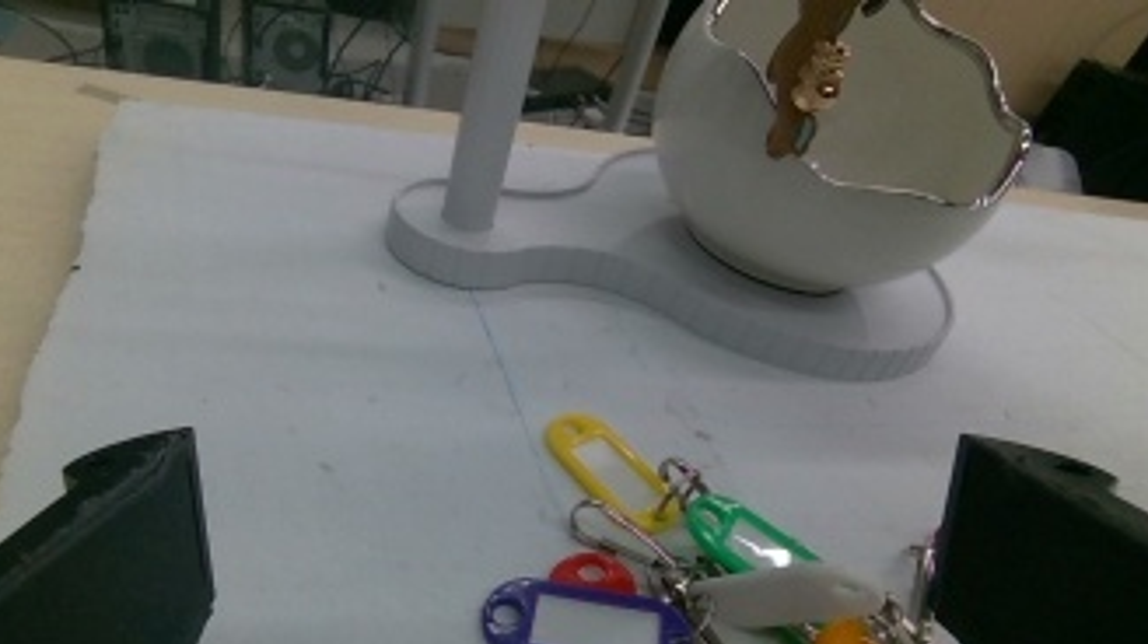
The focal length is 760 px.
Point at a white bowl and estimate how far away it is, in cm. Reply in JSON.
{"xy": [831, 218], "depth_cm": 25.6}
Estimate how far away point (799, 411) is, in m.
0.268
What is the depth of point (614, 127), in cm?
207.2
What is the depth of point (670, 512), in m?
0.210
